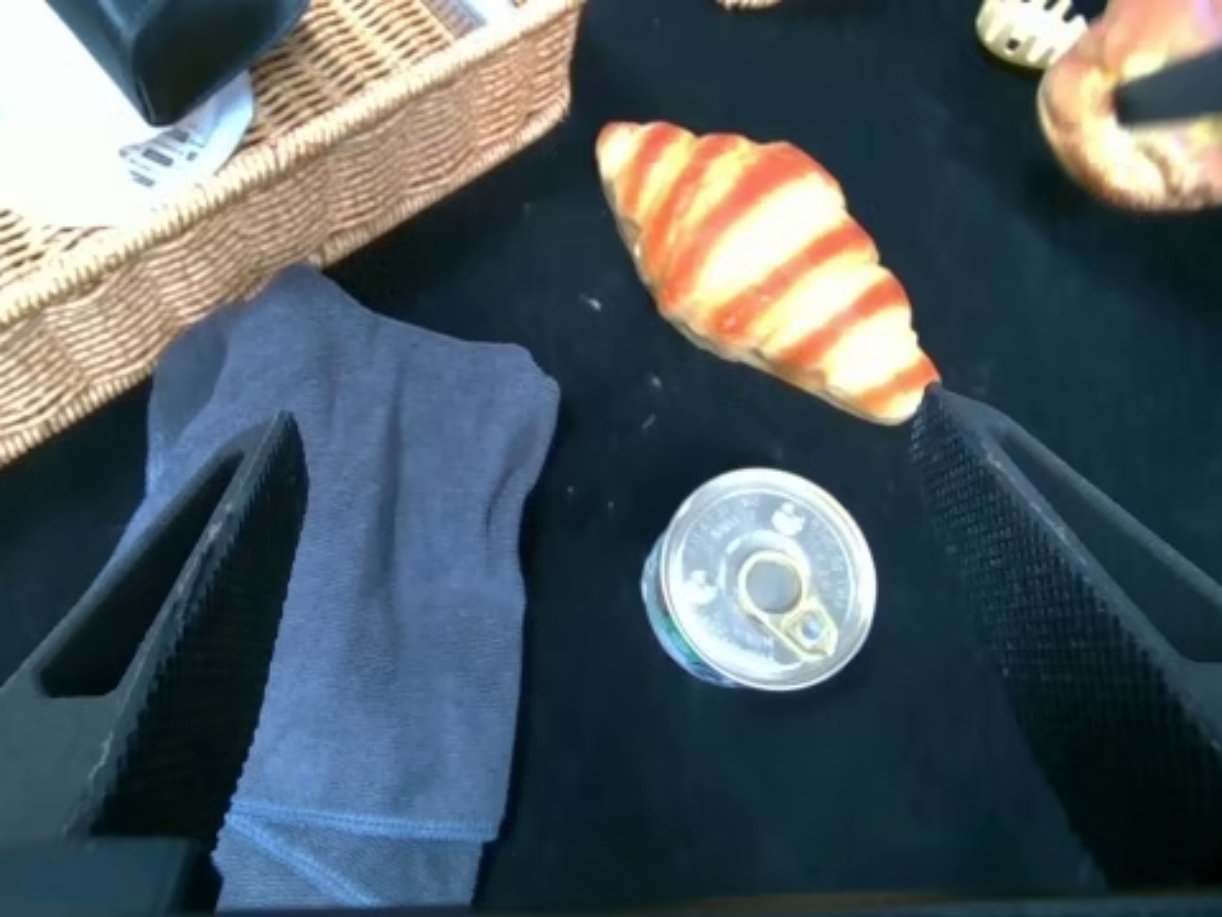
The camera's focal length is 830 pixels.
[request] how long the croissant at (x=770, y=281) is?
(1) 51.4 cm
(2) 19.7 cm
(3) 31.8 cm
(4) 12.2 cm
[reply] 4
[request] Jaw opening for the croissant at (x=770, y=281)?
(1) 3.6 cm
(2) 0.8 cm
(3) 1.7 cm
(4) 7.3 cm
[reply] 4
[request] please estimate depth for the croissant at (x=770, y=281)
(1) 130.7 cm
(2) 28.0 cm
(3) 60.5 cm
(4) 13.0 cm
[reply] 2
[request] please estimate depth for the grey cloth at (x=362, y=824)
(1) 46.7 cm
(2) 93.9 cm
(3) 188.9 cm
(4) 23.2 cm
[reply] 4
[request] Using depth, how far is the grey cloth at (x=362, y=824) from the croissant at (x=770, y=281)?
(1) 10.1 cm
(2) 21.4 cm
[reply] 2
